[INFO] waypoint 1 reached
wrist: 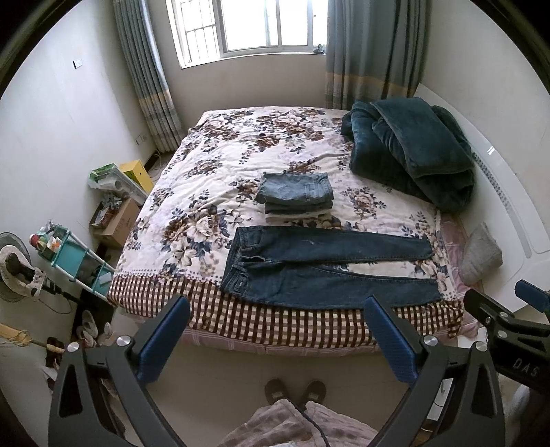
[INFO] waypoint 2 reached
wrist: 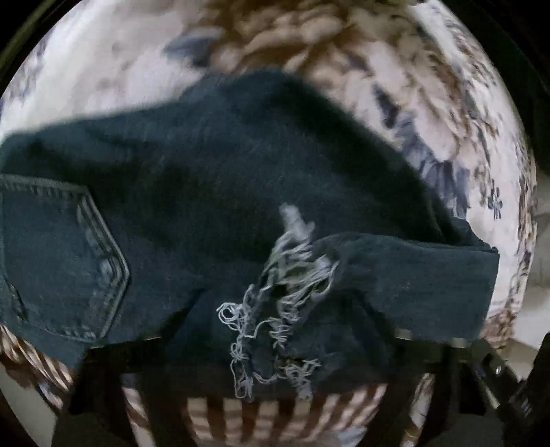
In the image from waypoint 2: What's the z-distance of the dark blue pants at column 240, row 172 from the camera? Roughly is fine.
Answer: 0.11 meters.
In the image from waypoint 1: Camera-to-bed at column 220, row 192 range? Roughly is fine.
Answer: 1.04 meters.
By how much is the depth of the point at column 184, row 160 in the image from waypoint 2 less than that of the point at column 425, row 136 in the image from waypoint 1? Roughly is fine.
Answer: 0.72 meters.
